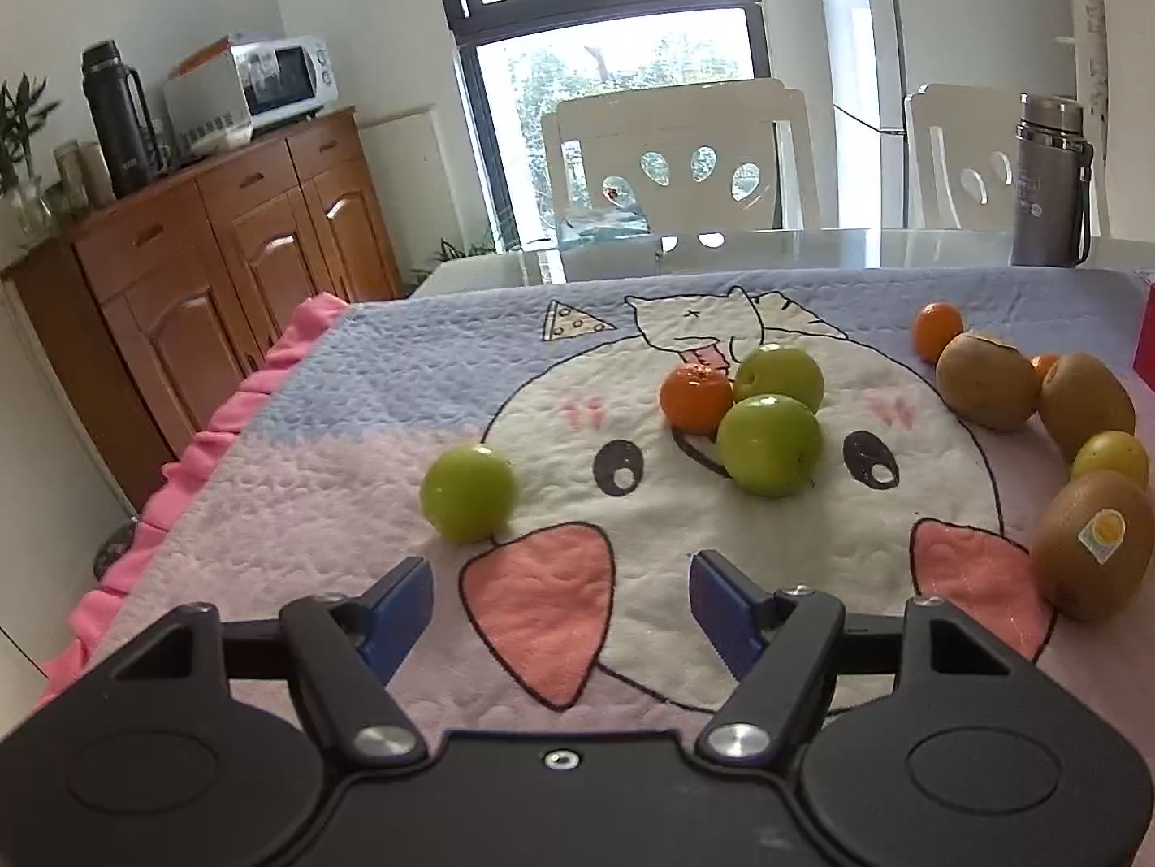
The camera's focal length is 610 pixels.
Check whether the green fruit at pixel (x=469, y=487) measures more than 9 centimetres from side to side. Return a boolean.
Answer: False
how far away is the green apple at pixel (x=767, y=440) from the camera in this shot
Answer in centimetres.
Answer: It's 26.6 centimetres away.
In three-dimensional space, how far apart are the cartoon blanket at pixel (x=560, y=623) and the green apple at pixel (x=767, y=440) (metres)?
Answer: Approximately 0.124 metres.
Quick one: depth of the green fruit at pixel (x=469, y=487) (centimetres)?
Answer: Depth: 28.1 centimetres.
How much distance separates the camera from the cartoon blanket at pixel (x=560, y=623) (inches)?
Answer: Around 9.6 inches.
